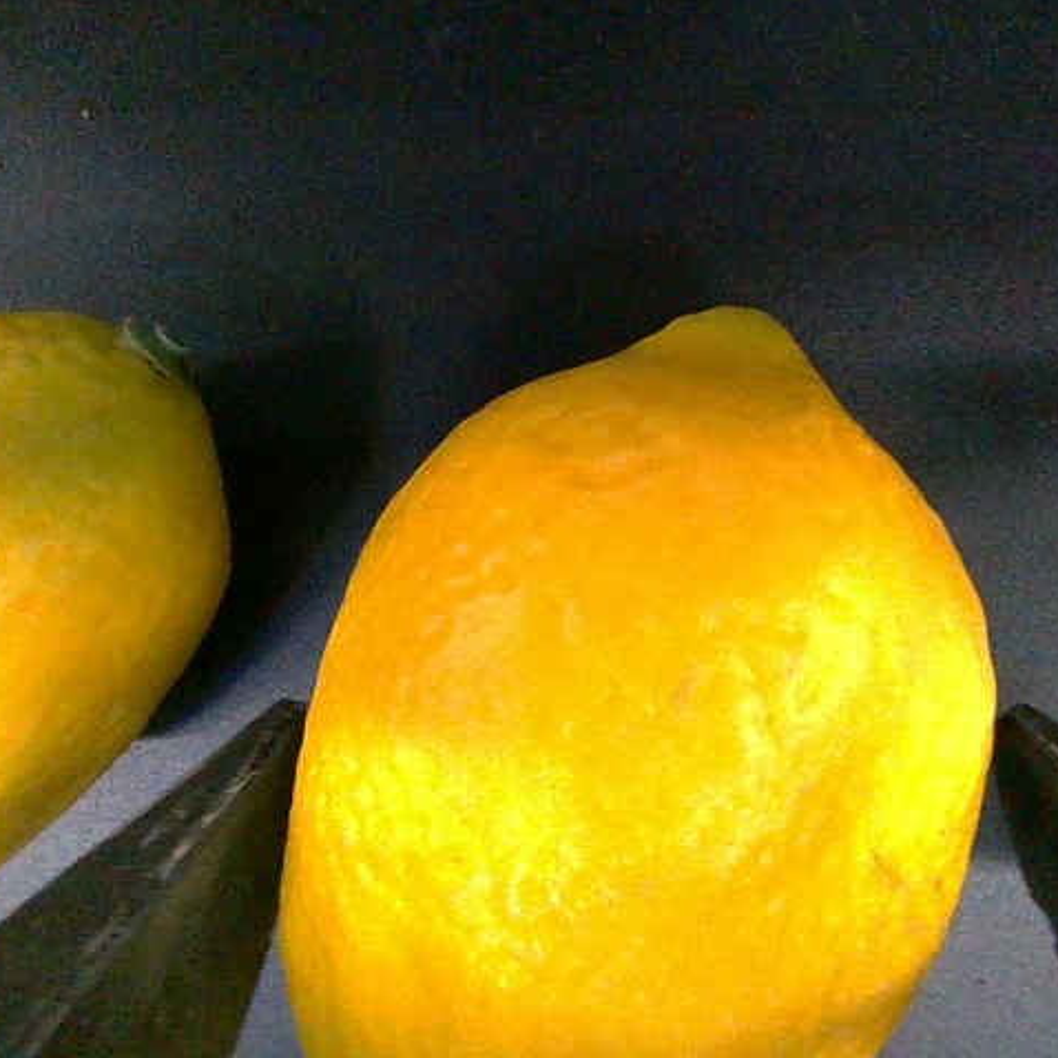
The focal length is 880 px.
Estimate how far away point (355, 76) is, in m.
0.12
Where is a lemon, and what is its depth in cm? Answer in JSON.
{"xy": [649, 742], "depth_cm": 6.4}
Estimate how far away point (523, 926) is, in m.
0.06
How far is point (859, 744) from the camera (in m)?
0.07
